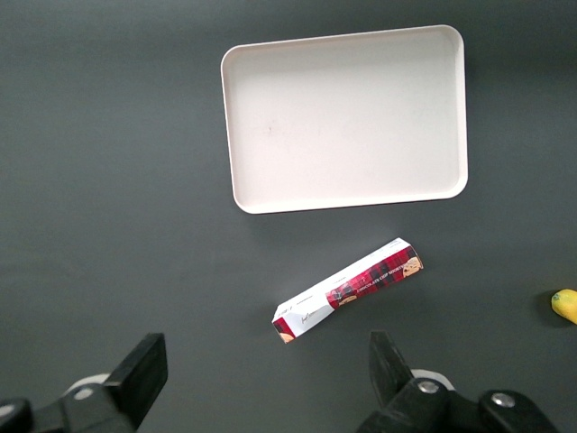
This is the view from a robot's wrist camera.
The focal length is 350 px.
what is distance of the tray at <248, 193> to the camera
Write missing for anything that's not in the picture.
57.9cm
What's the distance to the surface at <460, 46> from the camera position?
52.8cm
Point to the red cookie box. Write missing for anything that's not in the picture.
<349, 289>
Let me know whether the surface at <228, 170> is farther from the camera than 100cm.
No
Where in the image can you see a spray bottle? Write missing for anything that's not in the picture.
missing
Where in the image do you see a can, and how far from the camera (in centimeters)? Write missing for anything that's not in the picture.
missing
